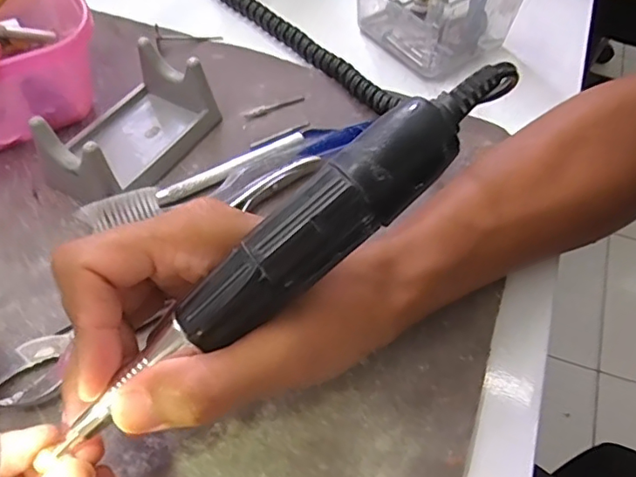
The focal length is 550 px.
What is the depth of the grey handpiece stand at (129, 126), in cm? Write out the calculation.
Edge pixels: (50, 185), (203, 70)
Actual size across the view ≈ 10.9 cm
Size in pixels = √((203 - 50)² + (185 - 70)²) = 191 px
Depth = focal length × actual size / size in pixels = 550 × 10.9 / 191 = 31.4 cm
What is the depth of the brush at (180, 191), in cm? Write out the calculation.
Edge pixels: (77, 217), (304, 139)
Actual size across the view ≈ 13.4 cm
Size in pixels = √((304 - 77)² + (217 - 139)²) = 240 px
Depth = focal length × actual size / size in pixels = 550 × 13.4 / 240 = 30.7 cm
